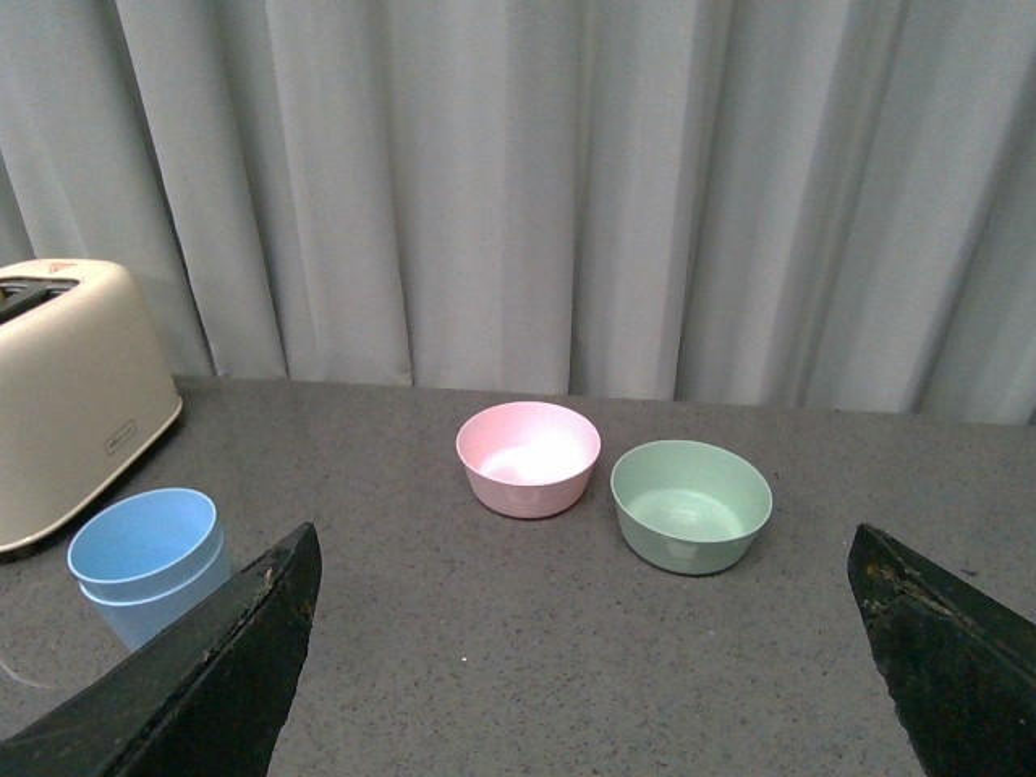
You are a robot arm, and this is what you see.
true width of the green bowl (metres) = 0.12
